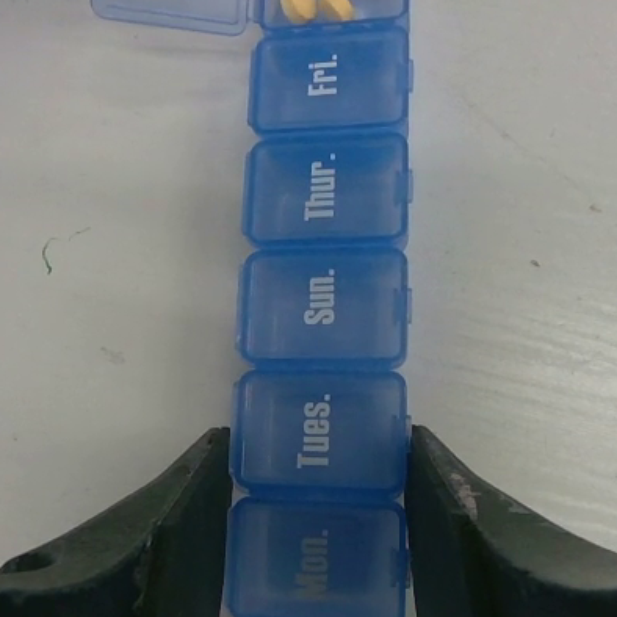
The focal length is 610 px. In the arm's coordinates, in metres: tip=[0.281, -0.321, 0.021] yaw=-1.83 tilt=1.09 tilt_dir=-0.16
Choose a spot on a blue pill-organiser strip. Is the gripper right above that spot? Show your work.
Blue pill-organiser strip: at (312, 566)
Where the gripper would land: (317, 439)
Gap right in the picture ≈ 0.001 m
Gap up in the picture ≈ -0.029 m
Picture right, in the arm's axes = (cos(yaw), sin(yaw)) = (cos(-1.83), sin(-1.83)) = (-0.256, -0.967)
Picture up, in the arm's axes = (-sin(yaw), cos(yaw)) = (0.967, -0.256)
Move = gap right · picture right + gap up · picture up = 0.001 · (-0.256, -0.967) + (-0.029) · (0.967, -0.256) = (-0.028, 0.006) m
Target = tip + move = (0.281, -0.321) + (-0.028, 0.006) = (0.253, -0.315) m
Length of the move = √((-0.028)² + 0.006²) = 0.029 m
Lined up (within 0.02 m)? 0.029 ≥ 0.02, so no
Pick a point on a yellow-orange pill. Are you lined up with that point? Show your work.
Yellow-orange pill: at (298, 10)
Where the gripper would land: (317, 439)
Gap right in the picture ≈ 0.000 m
Gap up in the picture ≈ 0.106 m
Picture right, in the arm's axes = (cos(yaw), sin(yaw)) = (cos(-1.83), sin(-1.83)) = (-0.256, -0.967)
Picture up, in the arm's axes = (-sin(yaw), cos(yaw)) = (0.967, -0.256)
Move = gap right · picture right + gap up · picture up = 0.000 · (-0.256, -0.967) + 0.106 · (0.967, -0.256) = (0.103, -0.027) m
Target = tip + move = (0.281, -0.321) + (0.103, -0.027) = (0.384, -0.348) m
Length of the move = √(0.103² + (-0.027)²) = 0.106 m
Lined up (within 0.02 m)? 0.106 ≥ 0.02, so no
